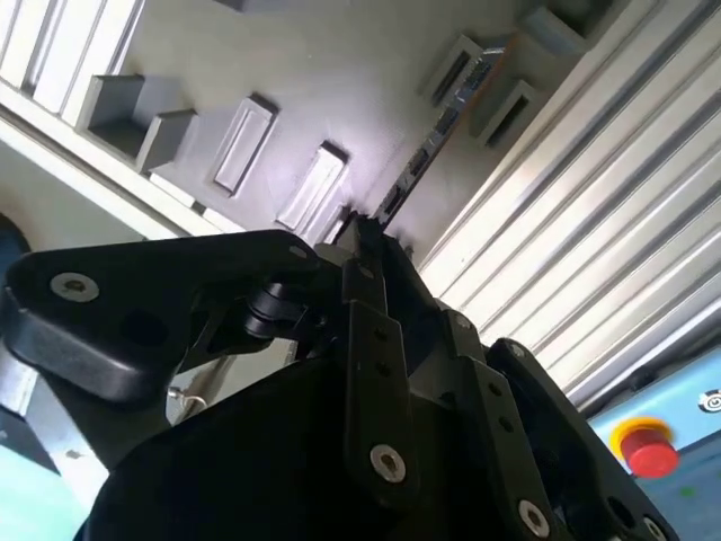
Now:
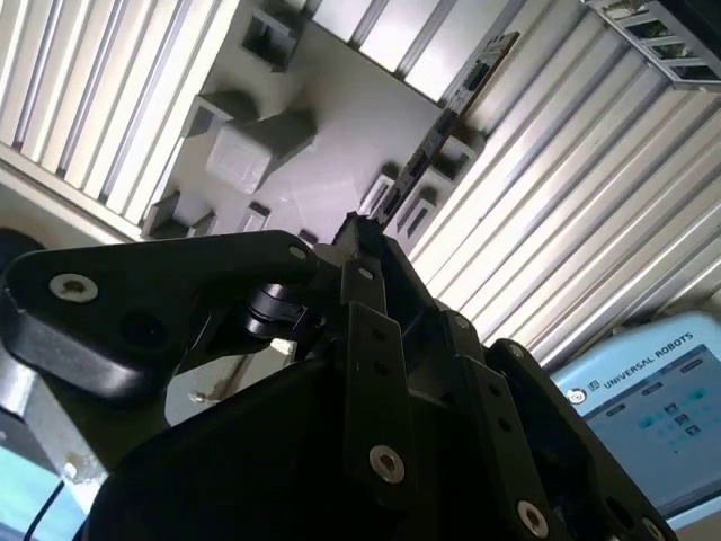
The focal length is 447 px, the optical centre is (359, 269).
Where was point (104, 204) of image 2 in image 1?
[31, 97]
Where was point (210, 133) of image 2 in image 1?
out of view
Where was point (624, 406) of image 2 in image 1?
out of view
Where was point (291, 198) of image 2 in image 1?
[310, 89]
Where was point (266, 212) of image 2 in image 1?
[271, 109]
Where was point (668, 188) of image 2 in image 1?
out of view
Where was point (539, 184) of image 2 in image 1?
[688, 76]
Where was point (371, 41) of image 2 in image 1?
out of view
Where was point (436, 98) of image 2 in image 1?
out of view
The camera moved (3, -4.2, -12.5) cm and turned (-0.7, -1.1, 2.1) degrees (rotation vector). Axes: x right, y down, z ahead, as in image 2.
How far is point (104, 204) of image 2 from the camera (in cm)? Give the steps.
Same point in image 1: (31, 97)
Lens distortion: small
Corrected for the turn = (31, 97) rotated by (0.7, 1.1, -2.1) degrees = (36, 105)
Shift in y = 105 - 204 = -99 px
Pixels from centre = 105 - 269 = -164 px
Depth = (focal length × move down - pixels from centre × move ahead) / shift = (447 × (-4.2) - (-164) × (-12.5)) / (-99) = (-1877.4 - 2050) / (-99) = -3927.4 / (-99) = 39.7 cm
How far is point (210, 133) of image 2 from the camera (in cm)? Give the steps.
Same point in image 1: out of view, so can't triangulate
Depth ≈ 35.3 cm
